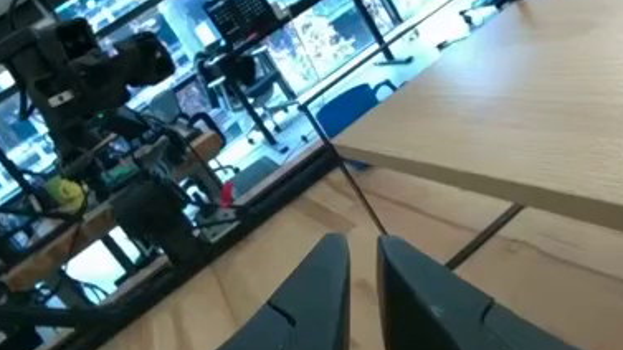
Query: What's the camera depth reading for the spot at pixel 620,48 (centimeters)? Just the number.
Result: 24.8
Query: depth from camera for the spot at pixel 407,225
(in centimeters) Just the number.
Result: 54.2
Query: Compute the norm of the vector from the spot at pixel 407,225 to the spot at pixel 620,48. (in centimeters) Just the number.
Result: 31.7
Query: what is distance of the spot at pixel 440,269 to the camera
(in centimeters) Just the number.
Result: 8.8
